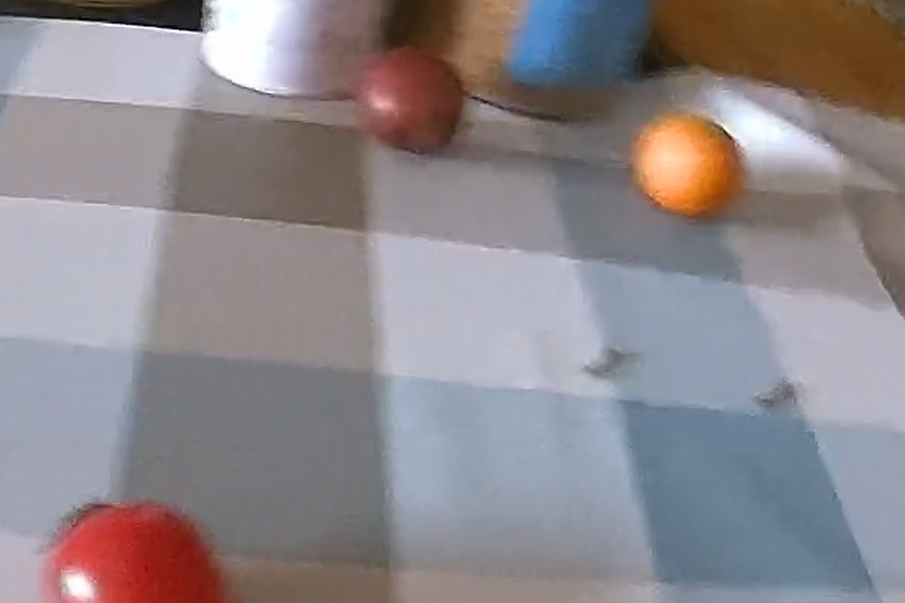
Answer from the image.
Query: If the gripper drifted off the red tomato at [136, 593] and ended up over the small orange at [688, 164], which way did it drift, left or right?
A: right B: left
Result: A
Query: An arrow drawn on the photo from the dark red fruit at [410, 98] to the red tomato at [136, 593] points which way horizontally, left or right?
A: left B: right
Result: A
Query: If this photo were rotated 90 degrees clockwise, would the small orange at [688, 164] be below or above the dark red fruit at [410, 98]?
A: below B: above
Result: A
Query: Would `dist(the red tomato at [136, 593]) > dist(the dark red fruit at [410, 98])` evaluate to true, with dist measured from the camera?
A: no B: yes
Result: A
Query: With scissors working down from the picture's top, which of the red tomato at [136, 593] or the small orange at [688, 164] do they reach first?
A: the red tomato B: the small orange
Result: B
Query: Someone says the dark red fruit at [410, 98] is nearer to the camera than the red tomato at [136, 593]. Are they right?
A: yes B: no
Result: B
